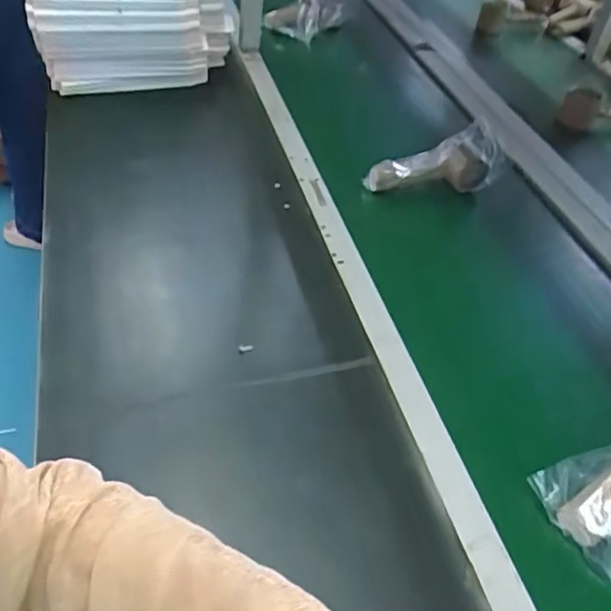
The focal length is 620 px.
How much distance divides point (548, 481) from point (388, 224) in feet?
1.434

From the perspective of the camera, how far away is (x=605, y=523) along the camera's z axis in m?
0.463

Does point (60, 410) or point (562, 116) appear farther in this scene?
point (562, 116)

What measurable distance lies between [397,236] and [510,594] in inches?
20.53

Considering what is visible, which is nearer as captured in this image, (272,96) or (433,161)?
(433,161)

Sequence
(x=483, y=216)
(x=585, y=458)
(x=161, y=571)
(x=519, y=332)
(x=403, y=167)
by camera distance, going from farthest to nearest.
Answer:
(x=519, y=332) → (x=483, y=216) → (x=403, y=167) → (x=585, y=458) → (x=161, y=571)

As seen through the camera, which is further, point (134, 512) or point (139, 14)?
point (139, 14)

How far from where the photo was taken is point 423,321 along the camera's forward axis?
954 mm

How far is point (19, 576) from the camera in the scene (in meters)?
0.316

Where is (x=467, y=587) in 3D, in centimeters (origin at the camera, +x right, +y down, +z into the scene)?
(11.5, 20.1, 44.2)

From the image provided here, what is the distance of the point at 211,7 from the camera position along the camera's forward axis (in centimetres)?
84.7

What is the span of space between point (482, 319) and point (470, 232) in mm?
150

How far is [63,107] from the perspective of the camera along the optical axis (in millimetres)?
894

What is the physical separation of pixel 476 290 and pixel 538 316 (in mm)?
109

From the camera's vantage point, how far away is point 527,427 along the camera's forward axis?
997 millimetres

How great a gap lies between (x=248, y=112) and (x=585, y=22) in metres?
0.818

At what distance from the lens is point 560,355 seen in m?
0.962

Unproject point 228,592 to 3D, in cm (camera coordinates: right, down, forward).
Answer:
(-3.4, 12.8, 27.5)

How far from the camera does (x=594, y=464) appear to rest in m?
0.508

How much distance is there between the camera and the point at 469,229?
86.7cm

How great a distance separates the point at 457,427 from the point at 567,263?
1.022 feet

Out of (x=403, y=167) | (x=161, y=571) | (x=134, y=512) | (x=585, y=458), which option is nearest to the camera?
(x=161, y=571)

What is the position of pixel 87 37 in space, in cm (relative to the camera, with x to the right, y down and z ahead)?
(-27.3, -33.6, 77.7)
